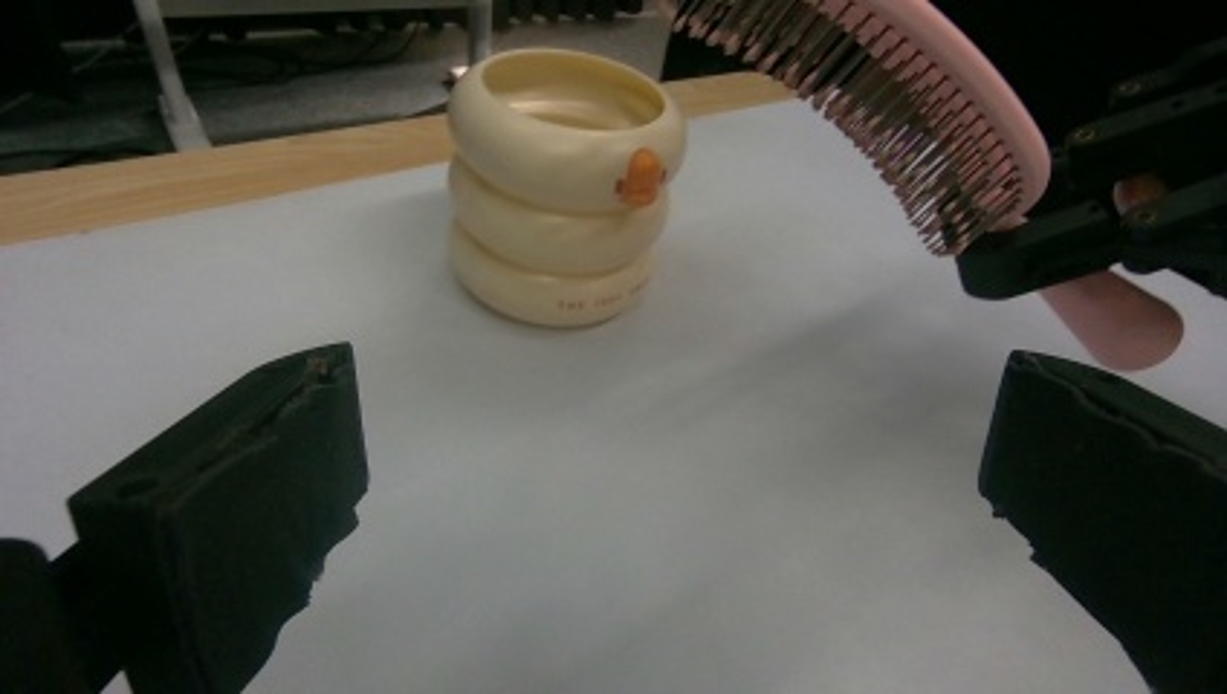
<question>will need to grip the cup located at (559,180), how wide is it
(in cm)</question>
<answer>Approx. 9.4cm</answer>
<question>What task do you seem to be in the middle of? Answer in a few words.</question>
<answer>Handling a hairbrush near a container</answer>
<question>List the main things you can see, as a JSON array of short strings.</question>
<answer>["cream ringed container", "pink hairbrush", "black gripper jaws", "another black gripper", "white table surface", "wooden table edge", "metal frame legs", "cables"]</answer>
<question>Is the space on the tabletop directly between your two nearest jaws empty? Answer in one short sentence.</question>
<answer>Yes, there is nothing between them but the bare surface.</answer>
